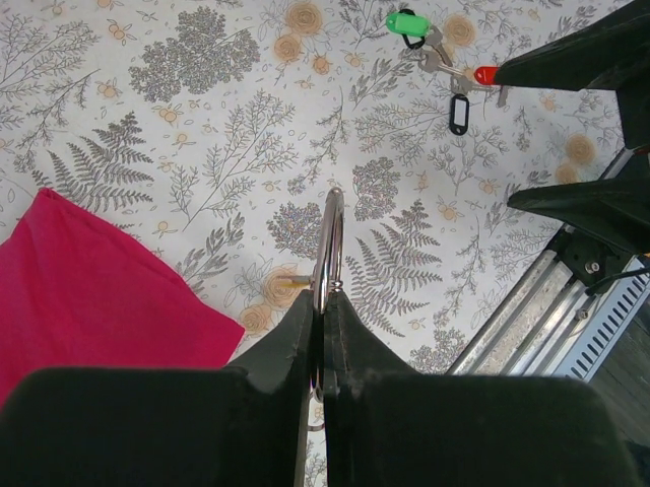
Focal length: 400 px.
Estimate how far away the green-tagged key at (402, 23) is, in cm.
44.7
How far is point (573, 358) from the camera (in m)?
0.433
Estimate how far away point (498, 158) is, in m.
0.445
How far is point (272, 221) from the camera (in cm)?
38.8
